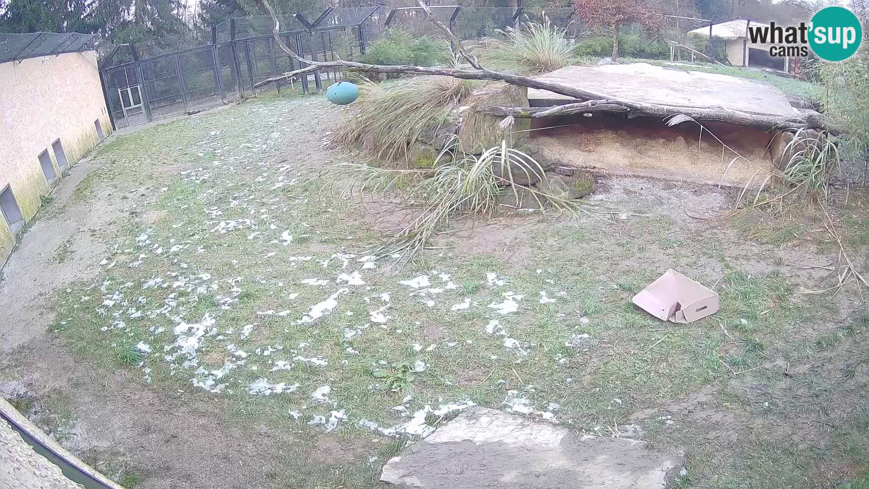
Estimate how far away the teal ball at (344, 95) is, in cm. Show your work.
Endpoints: (325, 93), (359, 93)
True size ≈ 33.9 cm
Size in pixels = 359 - 325 = 34 px
Focal length ≈ 630 px
Depth = focal length · true size / size in pixels = 630 · 33.9 / 34 = 628.1 cm
